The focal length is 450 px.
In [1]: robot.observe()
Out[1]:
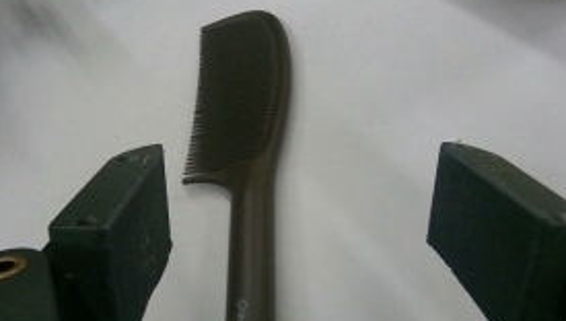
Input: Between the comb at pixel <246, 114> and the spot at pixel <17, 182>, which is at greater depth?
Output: The spot at pixel <17, 182>.
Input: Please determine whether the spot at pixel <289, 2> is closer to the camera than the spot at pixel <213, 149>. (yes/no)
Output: No.
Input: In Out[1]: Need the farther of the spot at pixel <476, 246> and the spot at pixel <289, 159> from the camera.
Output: The spot at pixel <289, 159>.
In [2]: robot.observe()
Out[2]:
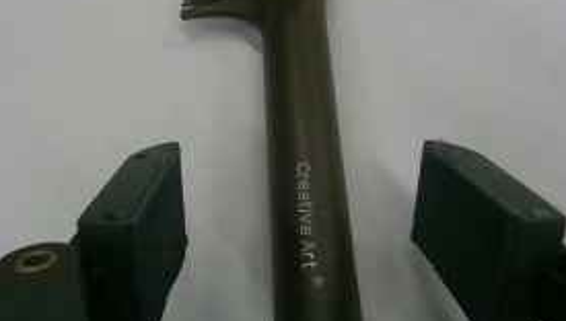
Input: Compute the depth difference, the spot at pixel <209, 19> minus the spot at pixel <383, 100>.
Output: 2.0 cm.
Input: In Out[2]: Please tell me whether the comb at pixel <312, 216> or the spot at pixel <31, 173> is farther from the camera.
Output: The spot at pixel <31, 173>.
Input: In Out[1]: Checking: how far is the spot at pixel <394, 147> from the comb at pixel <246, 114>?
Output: 6.9 cm.
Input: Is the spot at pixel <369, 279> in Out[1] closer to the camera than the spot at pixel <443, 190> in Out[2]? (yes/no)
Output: No.
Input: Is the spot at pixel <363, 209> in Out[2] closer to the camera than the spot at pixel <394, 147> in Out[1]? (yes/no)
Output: Yes.
